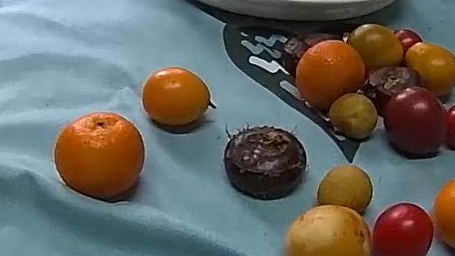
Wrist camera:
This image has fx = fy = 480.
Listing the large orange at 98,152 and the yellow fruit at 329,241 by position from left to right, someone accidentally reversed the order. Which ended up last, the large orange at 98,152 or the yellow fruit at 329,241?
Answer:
The large orange
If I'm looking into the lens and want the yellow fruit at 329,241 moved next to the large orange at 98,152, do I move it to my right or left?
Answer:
Right
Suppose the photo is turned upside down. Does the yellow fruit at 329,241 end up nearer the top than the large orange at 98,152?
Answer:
Yes
